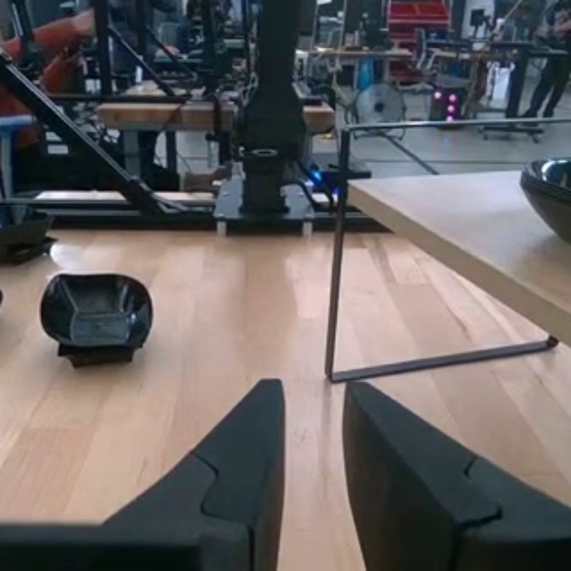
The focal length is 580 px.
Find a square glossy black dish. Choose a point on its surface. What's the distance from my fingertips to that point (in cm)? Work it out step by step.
Where the fingertips would meet: at (318, 417), depth ≈ 10.9 cm
Square glossy black dish: at (95, 311), depth ≈ 50.5 cm
Forward = object depth - fingertip depth = 50.5 - 10.9 = 39.6 cm
Right of the fingertips ≈ -15.5 cm
Down from the fingertips ≈ -2.4 cm
Total distance = √(forward² + right² + down²) = √(39.6² + (-15.5)² + (-2.4)²) = 42.6 cm
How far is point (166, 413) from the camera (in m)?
0.431
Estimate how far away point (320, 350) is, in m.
0.512
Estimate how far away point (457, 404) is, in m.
0.444
